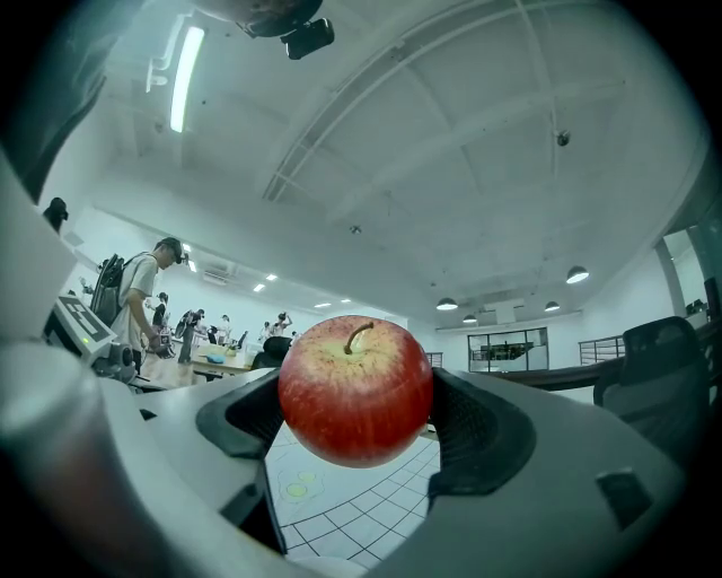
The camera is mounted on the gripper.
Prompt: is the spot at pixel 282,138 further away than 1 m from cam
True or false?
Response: true

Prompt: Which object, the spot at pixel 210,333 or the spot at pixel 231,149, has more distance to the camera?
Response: spot at pixel 210,333

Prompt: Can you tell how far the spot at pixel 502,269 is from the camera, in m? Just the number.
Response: 4.03

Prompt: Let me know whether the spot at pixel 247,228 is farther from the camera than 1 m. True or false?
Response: true

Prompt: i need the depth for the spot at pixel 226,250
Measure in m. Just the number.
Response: 2.33

